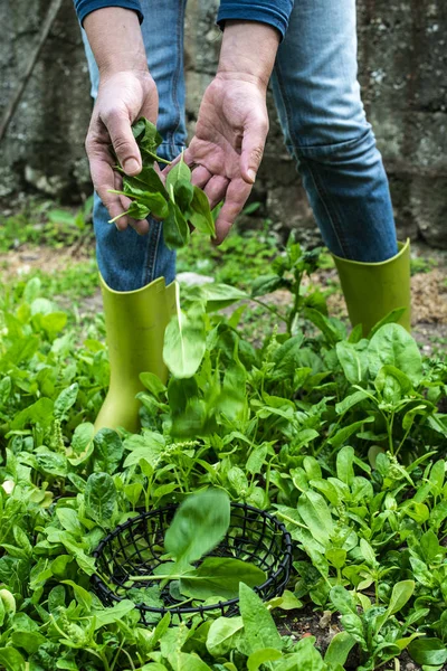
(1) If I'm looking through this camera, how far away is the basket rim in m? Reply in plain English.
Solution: The z-distance from the camera to the basket rim is 1.38 m.
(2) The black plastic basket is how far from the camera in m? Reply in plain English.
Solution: The depth of the black plastic basket is 1.59 m.
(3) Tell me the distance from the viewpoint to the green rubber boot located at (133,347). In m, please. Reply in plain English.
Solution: From where the picture was taken, the green rubber boot located at (133,347) is about 1.81 m away.
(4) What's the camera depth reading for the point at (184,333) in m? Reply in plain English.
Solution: The distance between the camera and the point at (184,333) comes out to 1.51 m.
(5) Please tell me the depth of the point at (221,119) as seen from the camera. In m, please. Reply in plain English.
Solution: The point at (221,119) sits 1.66 m from the camera.
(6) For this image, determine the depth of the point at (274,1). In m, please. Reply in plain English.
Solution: The z-distance from the camera to the point at (274,1) is 1.60 m.
